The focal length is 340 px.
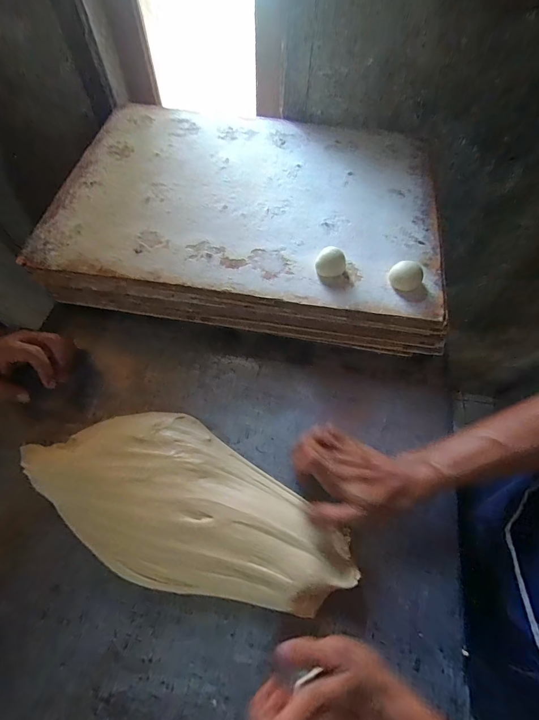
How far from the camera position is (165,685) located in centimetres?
33.3

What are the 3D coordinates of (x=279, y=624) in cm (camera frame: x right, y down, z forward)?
(1.1, 27.8, 35.5)

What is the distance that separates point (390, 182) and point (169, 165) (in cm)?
38.6

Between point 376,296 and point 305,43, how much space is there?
0.471m

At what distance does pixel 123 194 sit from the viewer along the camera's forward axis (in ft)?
1.852

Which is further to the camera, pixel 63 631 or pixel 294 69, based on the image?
pixel 294 69

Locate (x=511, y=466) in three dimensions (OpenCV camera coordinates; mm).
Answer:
(247, 108, 344)

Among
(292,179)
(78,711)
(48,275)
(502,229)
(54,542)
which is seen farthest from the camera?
(502,229)

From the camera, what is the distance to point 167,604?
36.6 cm

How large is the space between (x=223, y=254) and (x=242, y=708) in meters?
0.520

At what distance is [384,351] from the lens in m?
0.510

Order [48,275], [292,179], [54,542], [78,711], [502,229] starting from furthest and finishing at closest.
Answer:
[502,229] → [292,179] → [48,275] → [54,542] → [78,711]

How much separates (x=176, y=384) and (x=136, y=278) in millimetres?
160

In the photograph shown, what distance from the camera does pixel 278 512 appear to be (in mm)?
390

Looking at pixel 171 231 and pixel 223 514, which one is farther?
pixel 171 231

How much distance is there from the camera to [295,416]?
18.37 inches

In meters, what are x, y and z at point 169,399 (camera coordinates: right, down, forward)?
(-0.140, 0.055, 0.471)

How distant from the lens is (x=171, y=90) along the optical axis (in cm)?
94.7

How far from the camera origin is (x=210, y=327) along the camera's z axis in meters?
0.517

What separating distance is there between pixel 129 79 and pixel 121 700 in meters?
1.001

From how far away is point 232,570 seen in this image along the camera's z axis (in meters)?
0.359

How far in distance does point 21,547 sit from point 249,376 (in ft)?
1.110

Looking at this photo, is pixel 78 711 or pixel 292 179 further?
pixel 292 179
